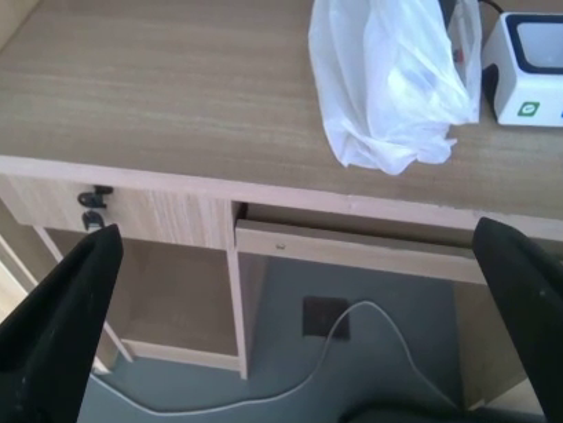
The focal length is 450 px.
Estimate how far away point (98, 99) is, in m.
0.489
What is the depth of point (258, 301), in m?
1.005
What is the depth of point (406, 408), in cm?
96.9
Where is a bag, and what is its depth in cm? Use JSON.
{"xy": [395, 75], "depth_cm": 36.2}
